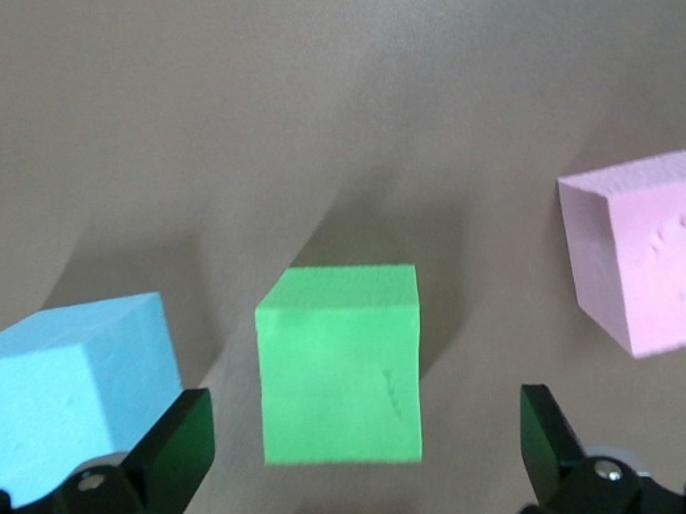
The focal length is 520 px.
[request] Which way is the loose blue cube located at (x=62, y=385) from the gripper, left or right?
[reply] left
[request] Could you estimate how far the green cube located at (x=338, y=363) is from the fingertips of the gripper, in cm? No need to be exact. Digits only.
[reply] 3
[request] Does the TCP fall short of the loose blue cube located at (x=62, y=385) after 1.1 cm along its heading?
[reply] Yep
